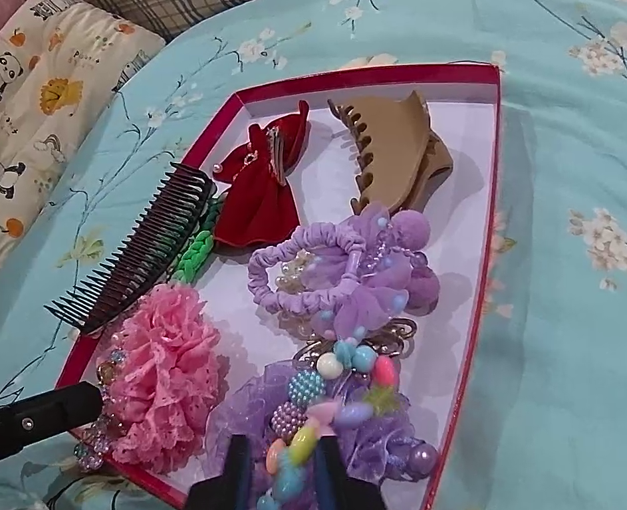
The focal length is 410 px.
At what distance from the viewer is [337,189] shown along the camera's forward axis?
0.762 feet

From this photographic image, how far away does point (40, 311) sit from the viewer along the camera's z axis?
284mm

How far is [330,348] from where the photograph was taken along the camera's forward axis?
15.0 centimetres

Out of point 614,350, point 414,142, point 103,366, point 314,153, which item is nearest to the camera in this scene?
point 614,350

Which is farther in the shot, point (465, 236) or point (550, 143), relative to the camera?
point (550, 143)

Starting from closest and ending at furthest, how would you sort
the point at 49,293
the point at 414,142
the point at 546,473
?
the point at 546,473, the point at 414,142, the point at 49,293

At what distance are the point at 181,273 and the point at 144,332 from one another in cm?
5.7

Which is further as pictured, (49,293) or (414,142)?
(49,293)

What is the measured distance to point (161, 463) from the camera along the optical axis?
156 mm

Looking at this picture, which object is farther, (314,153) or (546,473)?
(314,153)

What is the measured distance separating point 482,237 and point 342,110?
0.119m

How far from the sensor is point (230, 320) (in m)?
0.201

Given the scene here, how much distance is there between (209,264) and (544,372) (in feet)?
0.595

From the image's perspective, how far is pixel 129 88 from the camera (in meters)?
0.462

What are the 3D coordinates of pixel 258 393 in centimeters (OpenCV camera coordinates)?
(-2.0, 5.0, 14.2)

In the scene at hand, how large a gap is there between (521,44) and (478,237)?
186 mm

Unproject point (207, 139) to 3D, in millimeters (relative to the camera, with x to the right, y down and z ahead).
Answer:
(-76, -89, 292)

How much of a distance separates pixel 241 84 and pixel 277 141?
135 mm

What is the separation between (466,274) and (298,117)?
0.164 metres

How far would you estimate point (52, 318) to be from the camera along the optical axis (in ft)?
0.886

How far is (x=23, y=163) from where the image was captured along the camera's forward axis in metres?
0.415

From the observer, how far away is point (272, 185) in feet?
0.777

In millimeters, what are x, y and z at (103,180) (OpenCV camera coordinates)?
(-206, -83, 371)
